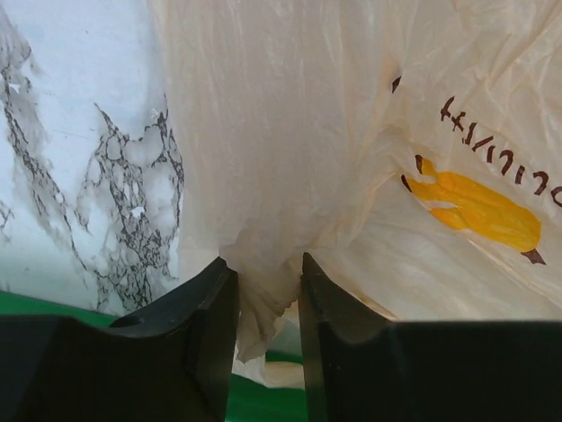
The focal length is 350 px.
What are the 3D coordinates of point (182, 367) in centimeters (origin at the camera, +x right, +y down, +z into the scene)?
(-1.8, 2.8, 6.2)

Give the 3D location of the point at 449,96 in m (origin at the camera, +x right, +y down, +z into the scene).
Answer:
(0.068, -0.046, 0.142)

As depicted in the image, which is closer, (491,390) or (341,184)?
(491,390)

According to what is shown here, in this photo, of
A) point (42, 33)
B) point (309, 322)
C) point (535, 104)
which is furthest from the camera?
point (42, 33)

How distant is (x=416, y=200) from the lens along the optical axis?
0.527ft

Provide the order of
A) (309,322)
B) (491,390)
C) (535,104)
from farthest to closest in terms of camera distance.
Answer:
(535,104)
(309,322)
(491,390)

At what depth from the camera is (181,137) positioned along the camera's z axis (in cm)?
17.3

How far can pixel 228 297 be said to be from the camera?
0.109 meters

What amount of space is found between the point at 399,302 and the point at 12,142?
224 millimetres

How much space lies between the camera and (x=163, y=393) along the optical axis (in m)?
0.058

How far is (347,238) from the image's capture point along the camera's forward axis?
6.49 inches

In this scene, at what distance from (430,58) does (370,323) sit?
11.5 cm

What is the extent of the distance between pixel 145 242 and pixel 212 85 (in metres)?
0.100

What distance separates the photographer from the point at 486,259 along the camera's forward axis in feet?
0.538

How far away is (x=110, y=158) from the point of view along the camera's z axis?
0.186m

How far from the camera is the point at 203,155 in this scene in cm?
16.2

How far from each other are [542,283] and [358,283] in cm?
8.3

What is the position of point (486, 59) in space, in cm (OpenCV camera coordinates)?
(8.1, -5.9, 13.7)

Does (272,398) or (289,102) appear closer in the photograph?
(289,102)

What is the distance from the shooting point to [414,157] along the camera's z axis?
0.495ft

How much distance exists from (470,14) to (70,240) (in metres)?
0.231

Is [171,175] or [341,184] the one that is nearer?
[341,184]

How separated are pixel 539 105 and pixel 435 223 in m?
0.062
